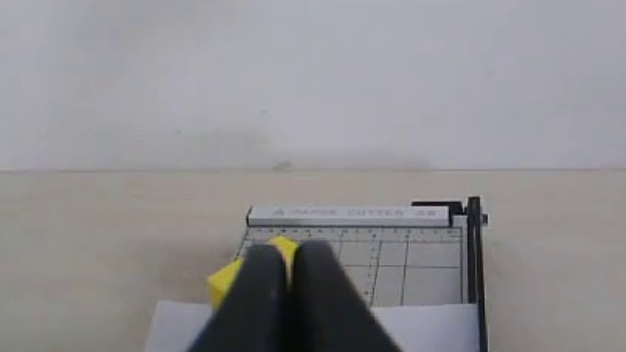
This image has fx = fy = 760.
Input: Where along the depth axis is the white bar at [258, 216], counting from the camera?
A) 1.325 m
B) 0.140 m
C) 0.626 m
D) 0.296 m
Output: C
